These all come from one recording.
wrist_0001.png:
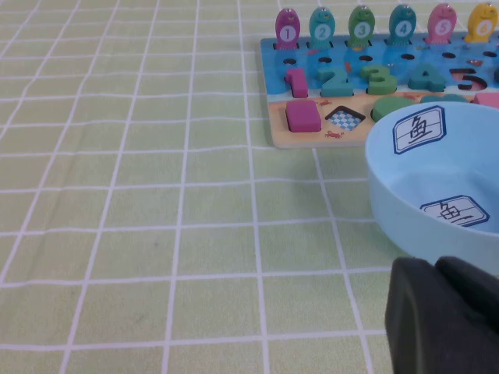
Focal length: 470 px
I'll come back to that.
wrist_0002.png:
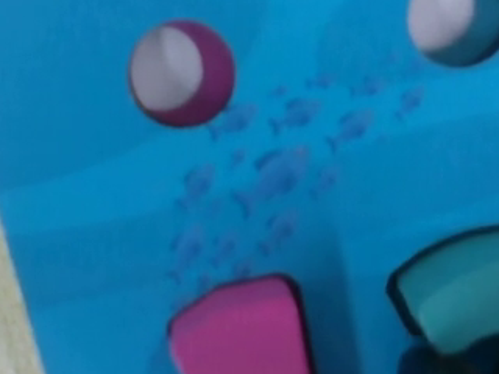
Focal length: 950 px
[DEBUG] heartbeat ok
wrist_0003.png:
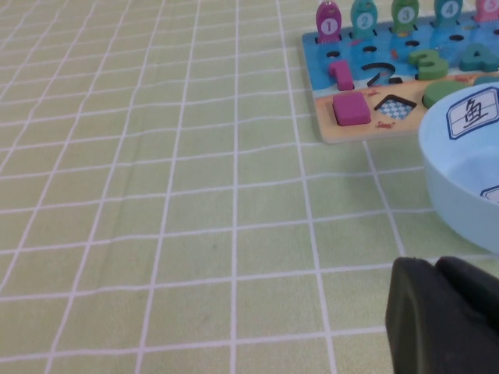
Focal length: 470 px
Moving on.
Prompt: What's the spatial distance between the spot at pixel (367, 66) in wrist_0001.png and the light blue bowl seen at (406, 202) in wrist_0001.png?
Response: about 21.2cm

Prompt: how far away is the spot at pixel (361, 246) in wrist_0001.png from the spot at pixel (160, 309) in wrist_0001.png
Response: about 11.9cm

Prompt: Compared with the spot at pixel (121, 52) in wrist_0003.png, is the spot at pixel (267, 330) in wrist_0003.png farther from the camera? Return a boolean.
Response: false

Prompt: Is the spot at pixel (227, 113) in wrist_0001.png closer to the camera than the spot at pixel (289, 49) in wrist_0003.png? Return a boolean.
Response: true

